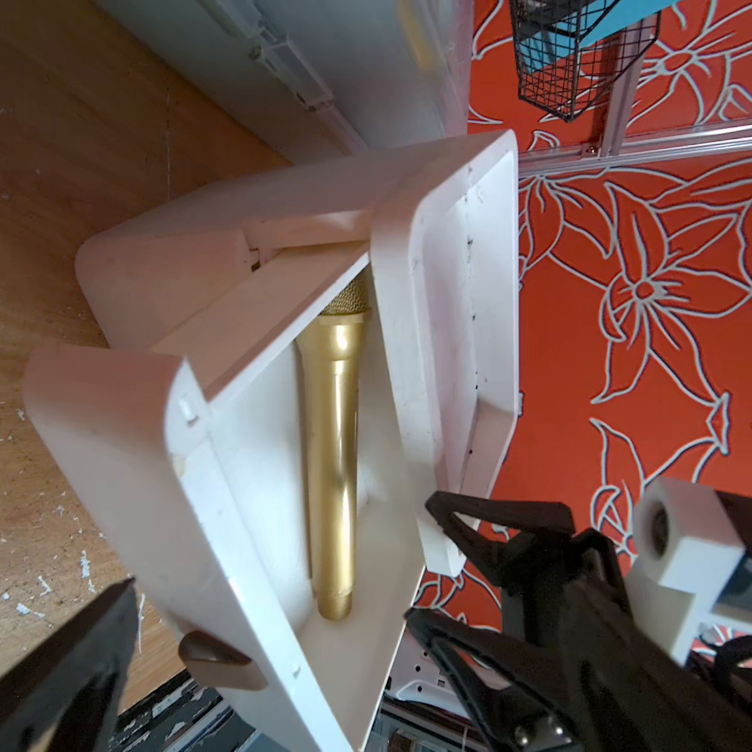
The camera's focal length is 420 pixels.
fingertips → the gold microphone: 6.4 inches
